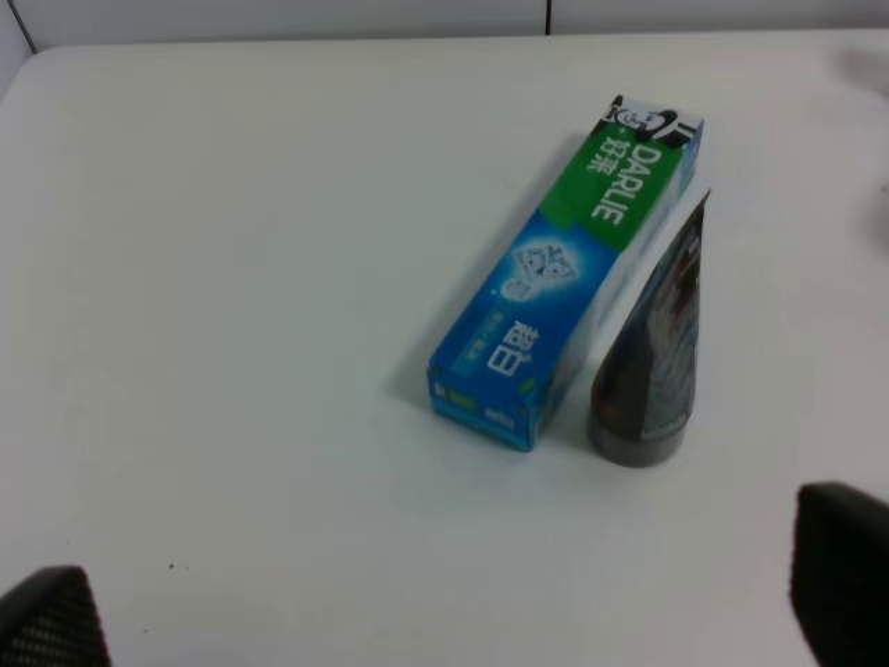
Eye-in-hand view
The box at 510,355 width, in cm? about 6.2 cm
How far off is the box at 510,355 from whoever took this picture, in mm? about 408 mm
